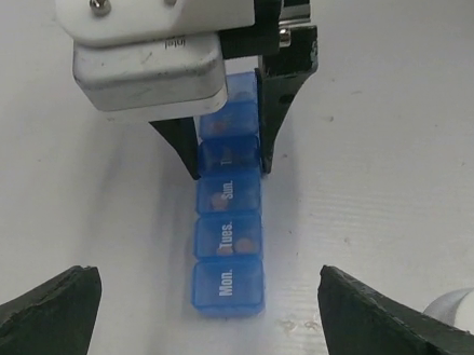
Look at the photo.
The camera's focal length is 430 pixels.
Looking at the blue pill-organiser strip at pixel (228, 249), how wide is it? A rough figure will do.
4 cm.
